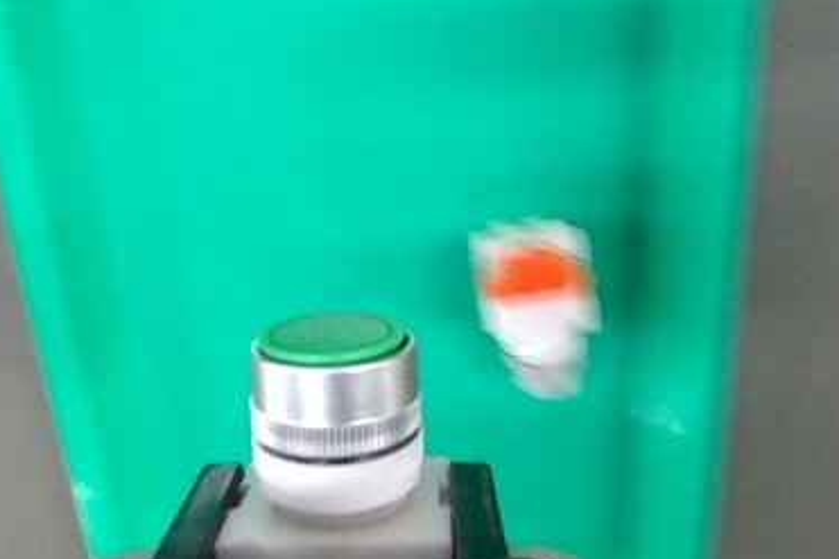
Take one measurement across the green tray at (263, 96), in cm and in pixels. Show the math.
Physical size ≈ 26.3 cm
Opposite edges: (17, 261), (744, 220)
Size in the image = √((744 − 17)² + (261 − 220)²) = 728 px
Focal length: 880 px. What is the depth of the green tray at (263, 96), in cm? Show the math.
Distance from the camera = focal length × physical size ÷ size in the image = 880 × 26.3 ÷ 728 = 31.8 cm
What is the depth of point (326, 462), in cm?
13.6
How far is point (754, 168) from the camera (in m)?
0.330
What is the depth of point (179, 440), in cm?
38.5
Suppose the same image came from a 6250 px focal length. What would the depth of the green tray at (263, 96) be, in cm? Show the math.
Distance from the camera = focal length × physical size ÷ size in the image = 6250 × 26.3 ÷ 728 = 225.8 cm
